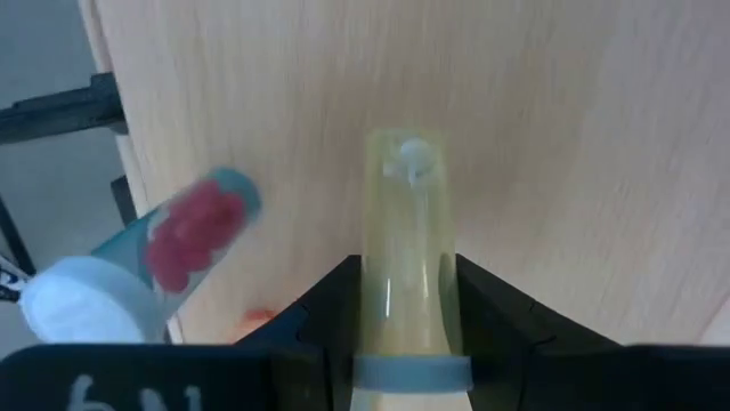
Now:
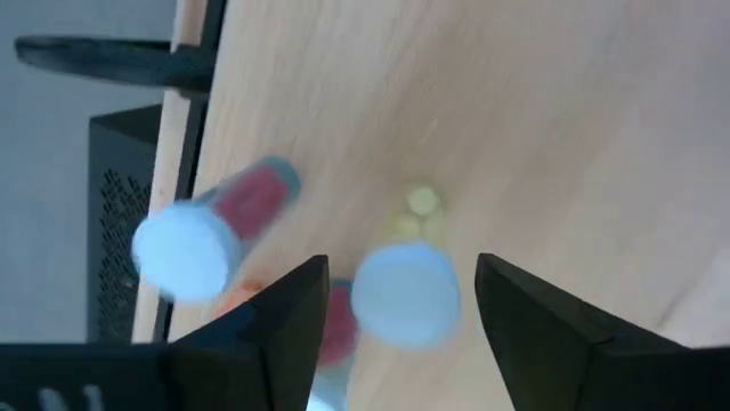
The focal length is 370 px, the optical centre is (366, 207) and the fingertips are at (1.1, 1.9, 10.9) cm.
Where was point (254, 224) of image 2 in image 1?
[203, 252]
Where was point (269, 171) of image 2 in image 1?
[212, 186]
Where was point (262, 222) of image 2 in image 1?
[215, 246]
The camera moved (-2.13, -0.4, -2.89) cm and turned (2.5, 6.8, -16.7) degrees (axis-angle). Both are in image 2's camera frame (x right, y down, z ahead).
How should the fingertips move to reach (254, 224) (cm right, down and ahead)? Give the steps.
Match in image 1: (203, 252)
Lens distortion: small
Without the rotation = (203, 252) rotated by (-2.5, -6.8, 16.7) degrees = (138, 213)
Disparity in x = 138 - 254 = -116 px
Pixels from centre = 138 - 366 = -228 px
Depth = (focal length · move right - pixels from centre · move ahead) / disparity = (370 · (-2.13) - (-228) · (-2.89)) / (-116) = (-788.1 - 658.92) / (-116) = -1447.02 / (-116) = 12.5 cm
Right of the camera = (x - centre x) · depth / focal length = (254 - 366) · 12.5 / 370 = -3.8 cm
Down from the camera = (y - centre y) · depth / focal length = (224 - 207) · 12.5 / 370 = 0.6 cm
From the fingertips = (right, down, depth) - fingertips = (-3.8, 0.6, 12.5) - (1.1, 1.9, 10.9) = (-4.9, -1.3, 1.6) cm
Between the fingers? no
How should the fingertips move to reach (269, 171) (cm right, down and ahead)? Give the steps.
Match in image 1: (212, 186)
Lens distortion: small
Without the rotation = (212, 186) rotated by (-2.5, -6.8, 16.7) degrees = (170, 149)
Disparity in x = 170 - 269 = -99 px
Pixels from centre = 170 - 366 = -196 px
Depth = (focal length · move right - pixels from centre · move ahead) / disparity = (370 · (-2.13) - (-196) · (-2.89)) / (-99) = (-788.1 - 566.44) / (-99) = -1354.54 / (-99) = 13.7 cm
Right of the camera = (x - centre x) · depth / focal length = (269 - 366) · 13.7 / 370 = -3.6 cm
Down from the camera = (y - centre y) · depth / focal length = (171 - 207) · 13.7 / 370 = -1.3 cm
From the fingertips = (right, down, depth) - fingertips = (-3.6, -1.3, 13.7) - (1.1, 1.9, 10.9) = (-4.7, -3.2, 2.8) cm
Between the fingers? no
